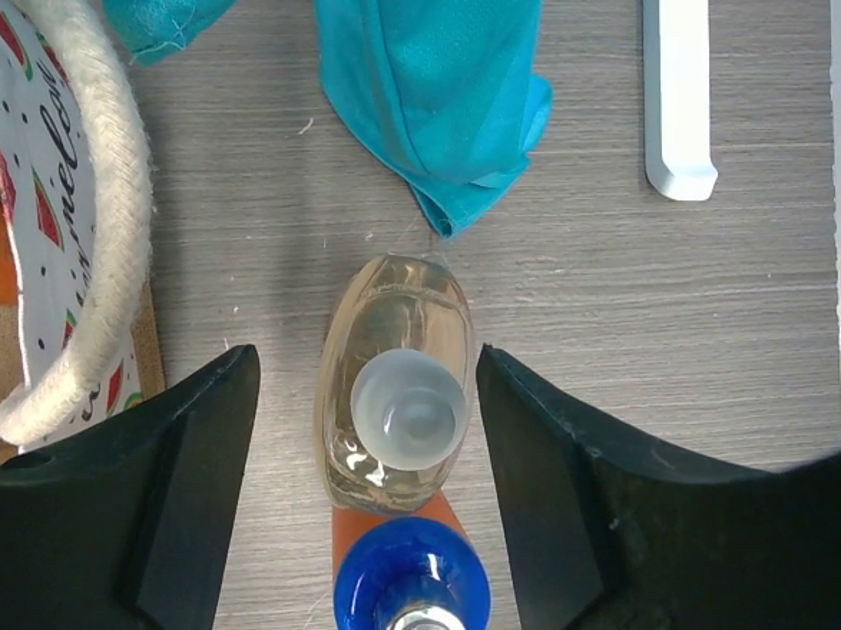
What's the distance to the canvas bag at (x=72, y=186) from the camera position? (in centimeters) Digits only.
22.9
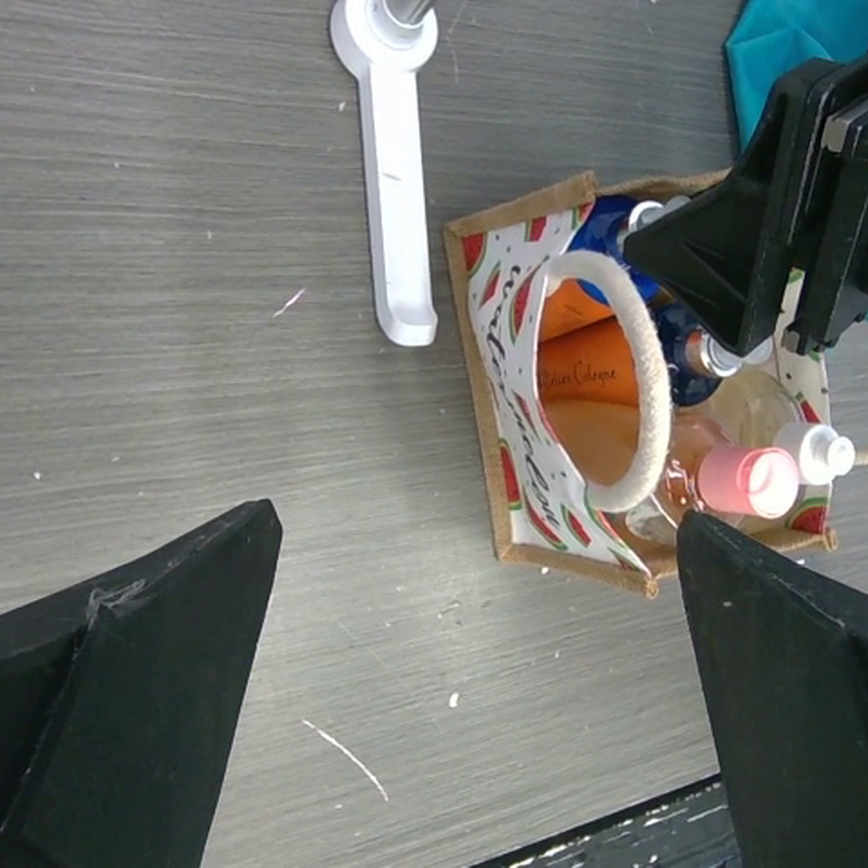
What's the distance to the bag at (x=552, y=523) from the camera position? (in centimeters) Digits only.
39.9
